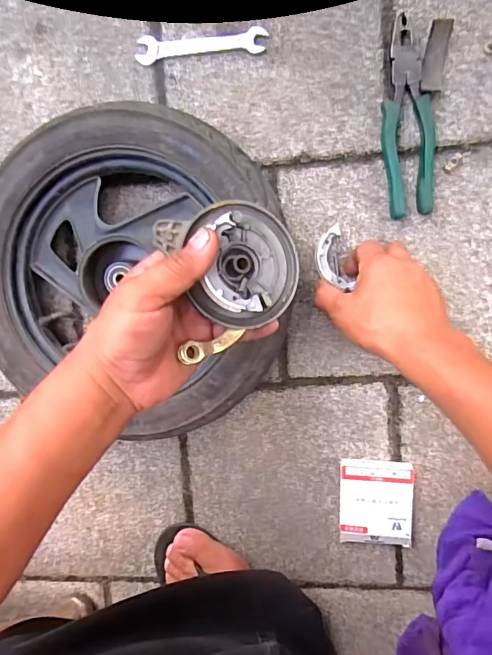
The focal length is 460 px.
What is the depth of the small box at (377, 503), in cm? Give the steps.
Edges: (377, 460), (377, 543)
Real size across the view ≈ 9.6 cm
Size in the image = 543 - 460 = 83 px
Distance = focal length · real size / size in the image = 460 · 9.6 / 83 = 53.2 cm
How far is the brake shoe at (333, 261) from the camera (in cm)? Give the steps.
Edges: (330, 227), (350, 292)
Real size across the view ≈ 7.4 cm
Size in the image = √((350 - 330)² + (292 - 227)²) = 68 px
Distance = focal length · real size / size in the image = 460 · 7.4 / 68 = 50.1 cm
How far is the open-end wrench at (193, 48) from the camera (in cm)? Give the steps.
Edges: (134, 56), (264, 45)
Real size across the view ≈ 14.3 cm
Size in the image = √((264 - 134)² + (56 - 45)²) = 130 px
Distance = focal length · real size / size in the image = 460 · 14.3 / 130 = 50.6 cm
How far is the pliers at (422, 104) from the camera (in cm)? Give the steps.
Edges: (401, 12), (401, 219)
Real size across the view ≈ 21.5 cm
Size in the image = 219 - 12 = 207 px
Distance = focal length · real size / size in the image = 460 · 21.5 / 207 = 47.8 cm
